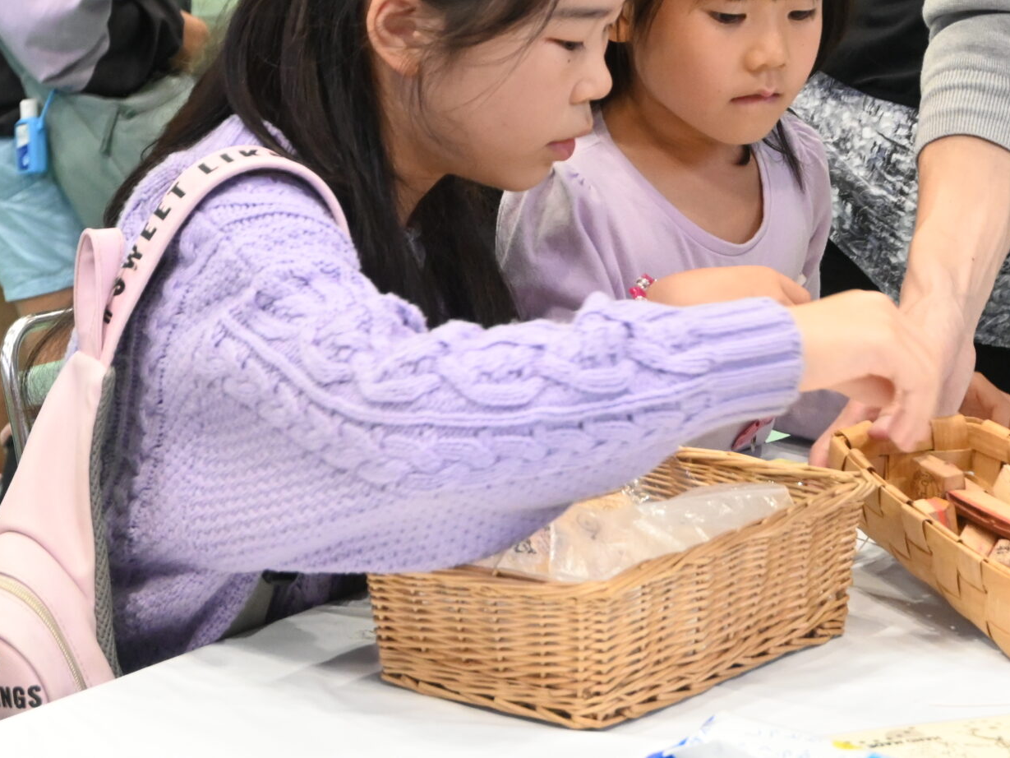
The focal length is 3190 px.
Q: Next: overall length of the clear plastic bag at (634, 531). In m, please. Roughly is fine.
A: roughly 0.2 meters
